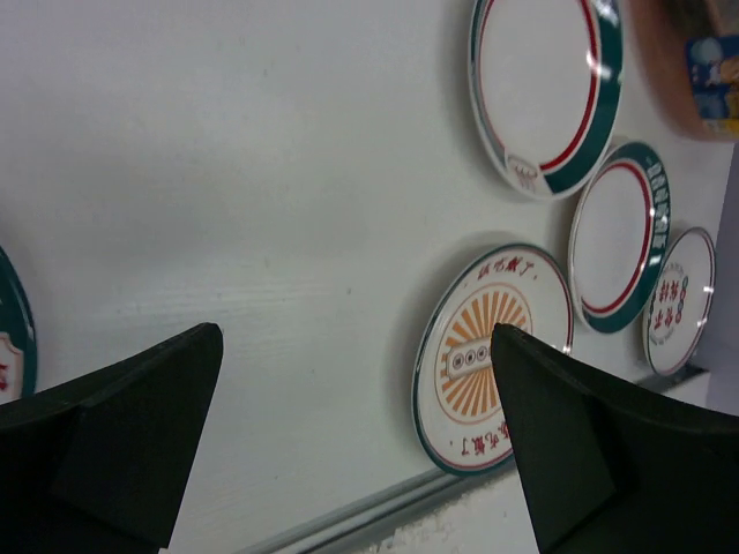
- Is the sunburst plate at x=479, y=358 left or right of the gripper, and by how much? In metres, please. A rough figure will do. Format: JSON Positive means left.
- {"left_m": -0.10}
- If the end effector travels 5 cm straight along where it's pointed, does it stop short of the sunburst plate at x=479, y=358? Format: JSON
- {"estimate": true}
